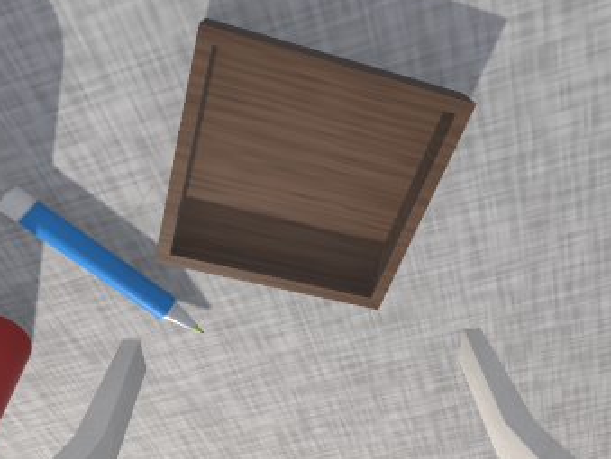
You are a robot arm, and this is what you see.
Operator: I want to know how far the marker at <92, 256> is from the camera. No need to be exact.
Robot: around 27 cm
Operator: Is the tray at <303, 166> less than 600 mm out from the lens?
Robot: yes
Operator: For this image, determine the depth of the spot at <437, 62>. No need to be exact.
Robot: around 23 cm
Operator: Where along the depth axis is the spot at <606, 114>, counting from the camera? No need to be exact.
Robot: around 25 cm
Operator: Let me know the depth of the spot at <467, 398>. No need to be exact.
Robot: around 36 cm
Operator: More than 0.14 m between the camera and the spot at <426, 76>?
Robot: yes
